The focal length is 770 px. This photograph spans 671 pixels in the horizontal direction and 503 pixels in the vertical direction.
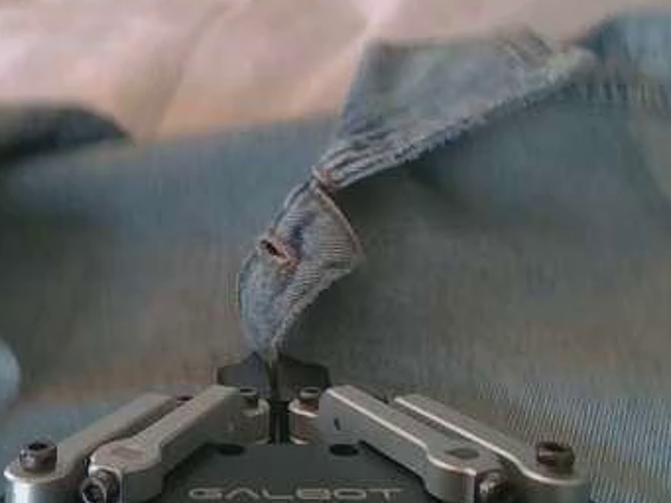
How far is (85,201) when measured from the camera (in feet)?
0.983

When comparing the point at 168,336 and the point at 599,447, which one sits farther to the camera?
the point at 168,336

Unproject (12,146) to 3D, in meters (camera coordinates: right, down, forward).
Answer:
(-0.129, -0.042, 0.294)

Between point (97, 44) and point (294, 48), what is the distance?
0.129 m

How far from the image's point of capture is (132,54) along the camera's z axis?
1.505ft

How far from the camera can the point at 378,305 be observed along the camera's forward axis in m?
0.249

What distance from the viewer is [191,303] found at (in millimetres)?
279

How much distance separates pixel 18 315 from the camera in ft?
0.918

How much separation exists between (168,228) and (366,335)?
97mm

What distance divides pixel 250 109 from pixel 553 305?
0.738 ft

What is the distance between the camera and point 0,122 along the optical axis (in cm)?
28.3

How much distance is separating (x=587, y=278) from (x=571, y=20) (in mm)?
257

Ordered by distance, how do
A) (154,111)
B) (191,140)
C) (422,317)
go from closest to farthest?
(422,317), (191,140), (154,111)

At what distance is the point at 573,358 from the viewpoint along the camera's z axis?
233 mm

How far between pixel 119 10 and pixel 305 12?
0.448 feet

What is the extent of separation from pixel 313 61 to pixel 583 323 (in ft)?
0.851

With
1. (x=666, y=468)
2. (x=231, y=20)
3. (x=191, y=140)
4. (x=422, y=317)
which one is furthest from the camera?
(x=231, y=20)

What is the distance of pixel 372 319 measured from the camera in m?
0.248

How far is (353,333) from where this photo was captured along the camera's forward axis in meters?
0.247

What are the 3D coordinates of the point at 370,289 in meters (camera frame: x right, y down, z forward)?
(0.011, 0.012, 0.251)

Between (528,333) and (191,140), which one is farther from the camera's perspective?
(191,140)

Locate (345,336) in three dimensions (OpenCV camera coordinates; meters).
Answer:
(0.002, 0.027, 0.248)
